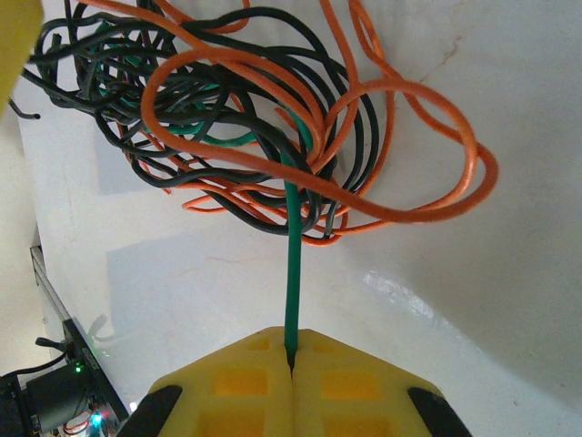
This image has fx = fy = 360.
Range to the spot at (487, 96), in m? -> 0.077 m
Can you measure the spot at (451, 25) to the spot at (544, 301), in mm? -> 65 mm
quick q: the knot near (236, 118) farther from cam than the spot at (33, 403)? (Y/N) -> N
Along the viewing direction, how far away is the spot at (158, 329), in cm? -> 25.2 cm
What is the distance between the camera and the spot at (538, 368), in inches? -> 3.2 in
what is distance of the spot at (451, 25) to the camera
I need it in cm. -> 7.9 cm
